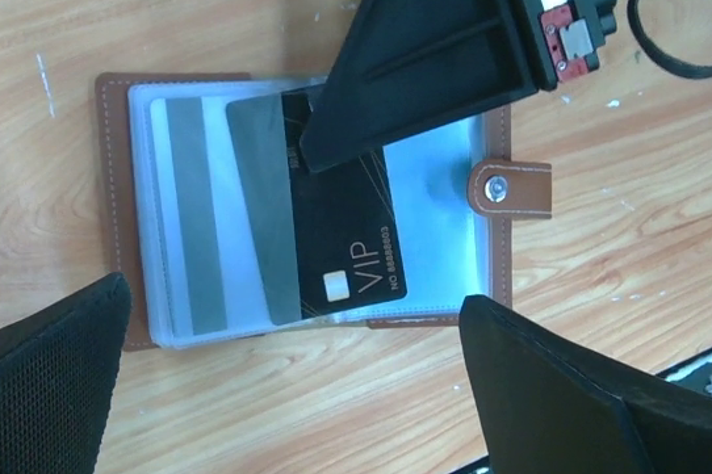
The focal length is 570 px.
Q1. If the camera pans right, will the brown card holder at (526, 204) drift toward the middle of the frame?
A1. Yes

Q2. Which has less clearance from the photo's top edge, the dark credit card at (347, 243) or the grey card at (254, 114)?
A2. The grey card

